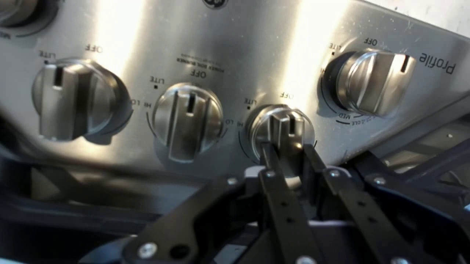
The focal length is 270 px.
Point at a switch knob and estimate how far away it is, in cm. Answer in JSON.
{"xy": [188, 116], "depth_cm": 13.9}
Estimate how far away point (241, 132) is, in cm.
18.8
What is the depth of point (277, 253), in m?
0.076
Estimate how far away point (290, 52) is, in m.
0.175
